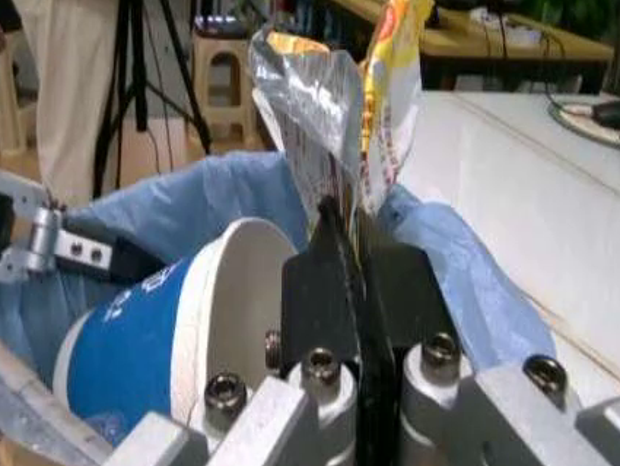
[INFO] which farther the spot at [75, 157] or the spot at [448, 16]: the spot at [448, 16]
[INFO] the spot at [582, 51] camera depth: 166 cm
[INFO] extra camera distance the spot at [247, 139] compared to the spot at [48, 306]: 252 cm
